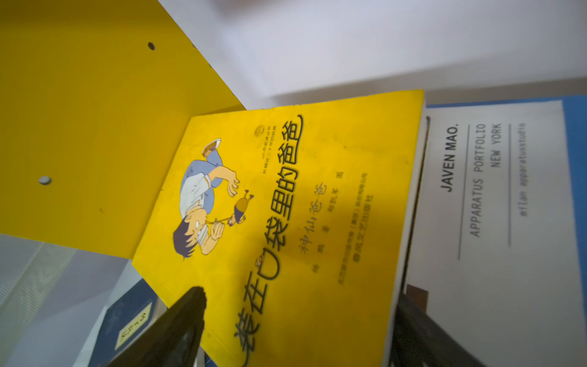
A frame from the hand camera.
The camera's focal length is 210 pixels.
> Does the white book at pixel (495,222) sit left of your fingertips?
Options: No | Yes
No
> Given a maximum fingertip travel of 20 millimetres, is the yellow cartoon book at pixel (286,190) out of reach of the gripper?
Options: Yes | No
Yes
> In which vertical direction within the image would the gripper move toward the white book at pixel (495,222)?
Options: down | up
up
